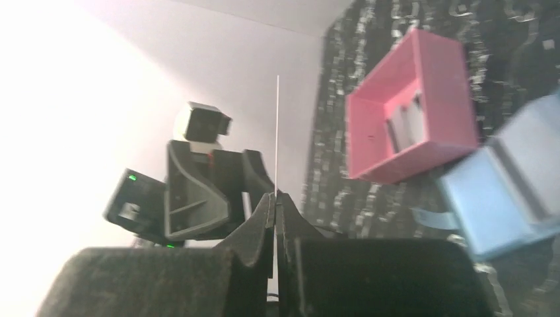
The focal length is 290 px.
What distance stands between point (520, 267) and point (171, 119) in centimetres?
83.1

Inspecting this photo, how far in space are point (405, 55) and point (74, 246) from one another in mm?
928

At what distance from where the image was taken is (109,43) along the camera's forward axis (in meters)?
0.806

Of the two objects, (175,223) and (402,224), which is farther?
(402,224)

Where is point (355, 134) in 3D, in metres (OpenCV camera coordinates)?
(0.121, -0.044, 0.463)

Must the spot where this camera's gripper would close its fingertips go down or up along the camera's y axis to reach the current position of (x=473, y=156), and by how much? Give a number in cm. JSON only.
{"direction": "up", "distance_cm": 2.4}

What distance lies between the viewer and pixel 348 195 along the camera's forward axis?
599 mm

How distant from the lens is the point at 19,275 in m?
0.760

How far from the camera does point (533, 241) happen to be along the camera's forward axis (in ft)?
0.813

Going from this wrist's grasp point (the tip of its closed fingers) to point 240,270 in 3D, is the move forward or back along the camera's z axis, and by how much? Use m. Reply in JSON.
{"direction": "back", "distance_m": 0.109}

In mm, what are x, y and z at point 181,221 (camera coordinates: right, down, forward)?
(-93, 56, 267)

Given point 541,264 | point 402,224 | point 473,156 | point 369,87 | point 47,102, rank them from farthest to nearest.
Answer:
1. point 47,102
2. point 369,87
3. point 402,224
4. point 473,156
5. point 541,264

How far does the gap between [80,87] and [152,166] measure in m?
0.291

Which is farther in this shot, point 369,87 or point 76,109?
point 76,109

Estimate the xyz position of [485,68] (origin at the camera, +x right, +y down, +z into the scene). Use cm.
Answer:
(23.3, -10.6, 32.3)

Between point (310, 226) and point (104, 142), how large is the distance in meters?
0.879

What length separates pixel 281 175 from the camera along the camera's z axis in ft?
3.005

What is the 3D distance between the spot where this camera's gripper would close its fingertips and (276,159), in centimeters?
78.5

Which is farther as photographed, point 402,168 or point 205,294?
point 402,168

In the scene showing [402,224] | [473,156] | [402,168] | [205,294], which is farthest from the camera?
[402,224]

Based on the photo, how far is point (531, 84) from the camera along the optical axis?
10.68 inches

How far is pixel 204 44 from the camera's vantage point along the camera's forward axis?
0.865 m

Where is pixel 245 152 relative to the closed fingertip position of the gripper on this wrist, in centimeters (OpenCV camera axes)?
(-4.1, -2.9, 20.0)

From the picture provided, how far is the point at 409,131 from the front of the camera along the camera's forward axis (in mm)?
422

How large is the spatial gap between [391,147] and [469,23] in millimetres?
195

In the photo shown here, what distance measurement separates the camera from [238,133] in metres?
0.891

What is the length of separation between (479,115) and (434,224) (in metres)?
0.142
